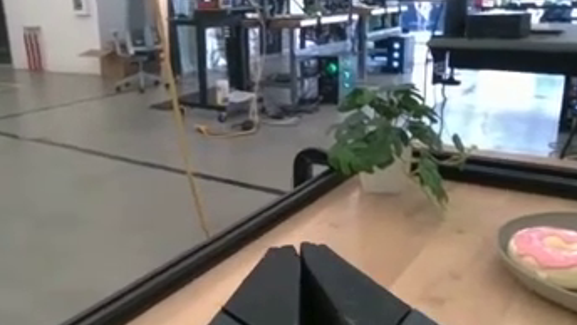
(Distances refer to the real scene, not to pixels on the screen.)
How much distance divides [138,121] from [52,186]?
4.875ft

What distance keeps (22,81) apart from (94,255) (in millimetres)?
3888

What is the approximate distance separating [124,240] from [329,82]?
2.682m

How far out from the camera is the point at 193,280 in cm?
49.6

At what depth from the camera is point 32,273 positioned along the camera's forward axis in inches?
83.17

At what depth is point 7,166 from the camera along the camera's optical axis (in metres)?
3.373

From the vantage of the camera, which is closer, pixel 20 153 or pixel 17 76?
pixel 20 153

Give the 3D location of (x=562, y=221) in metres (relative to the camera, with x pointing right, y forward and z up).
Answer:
(0.277, 0.575, -0.061)

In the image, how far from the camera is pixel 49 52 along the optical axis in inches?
219.21

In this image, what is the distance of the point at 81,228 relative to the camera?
2520 millimetres

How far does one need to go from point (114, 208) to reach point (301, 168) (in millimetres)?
2162

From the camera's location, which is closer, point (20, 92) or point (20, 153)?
point (20, 153)

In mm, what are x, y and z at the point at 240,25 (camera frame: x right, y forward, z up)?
(-384, 4249, 1074)

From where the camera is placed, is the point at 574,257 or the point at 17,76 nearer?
the point at 574,257

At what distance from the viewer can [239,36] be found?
442.7 centimetres

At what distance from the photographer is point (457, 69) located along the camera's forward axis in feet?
4.006

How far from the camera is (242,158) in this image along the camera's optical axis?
135.97 inches
